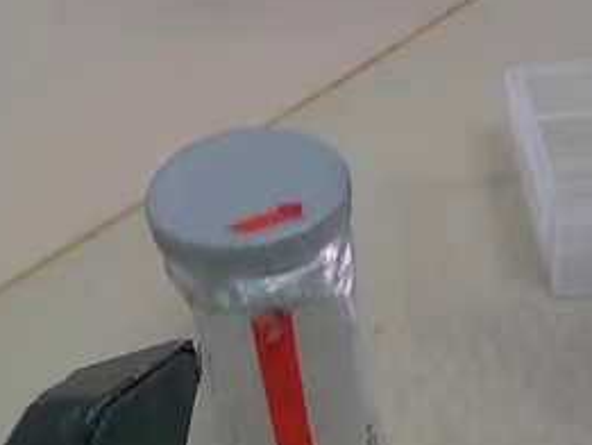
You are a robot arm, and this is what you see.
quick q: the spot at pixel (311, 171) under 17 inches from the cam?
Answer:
Yes
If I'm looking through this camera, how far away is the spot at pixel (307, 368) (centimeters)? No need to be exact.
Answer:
22 centimeters
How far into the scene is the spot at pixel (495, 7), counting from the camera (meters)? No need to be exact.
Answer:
0.48 meters
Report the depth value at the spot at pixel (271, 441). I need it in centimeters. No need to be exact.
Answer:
23 centimeters
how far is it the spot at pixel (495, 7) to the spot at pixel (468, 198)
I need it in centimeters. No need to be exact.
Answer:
17 centimeters
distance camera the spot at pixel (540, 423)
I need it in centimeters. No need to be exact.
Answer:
27 centimeters
